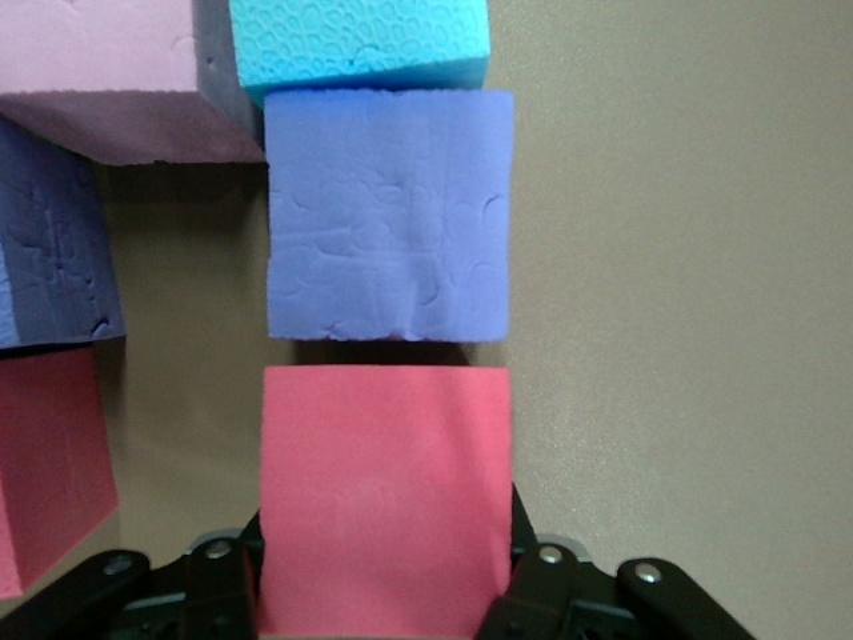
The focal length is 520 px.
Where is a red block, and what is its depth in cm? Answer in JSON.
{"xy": [384, 499], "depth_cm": 12.0}
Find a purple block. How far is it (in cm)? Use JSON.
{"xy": [389, 214], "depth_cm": 12.3}
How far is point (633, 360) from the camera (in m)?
0.183
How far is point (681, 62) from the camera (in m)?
0.177
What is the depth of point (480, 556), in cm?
11.8
